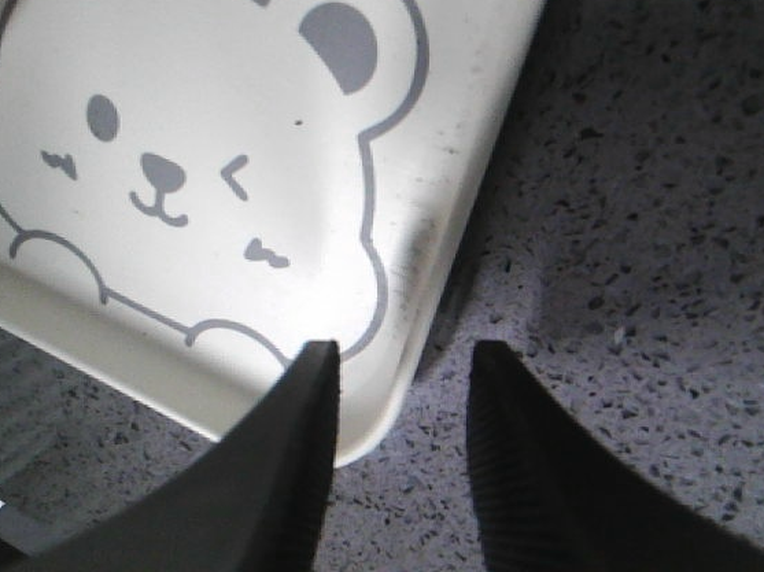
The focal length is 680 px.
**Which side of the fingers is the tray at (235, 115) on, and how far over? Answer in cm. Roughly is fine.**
4 cm to the left

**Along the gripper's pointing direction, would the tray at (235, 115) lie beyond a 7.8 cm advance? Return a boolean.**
false

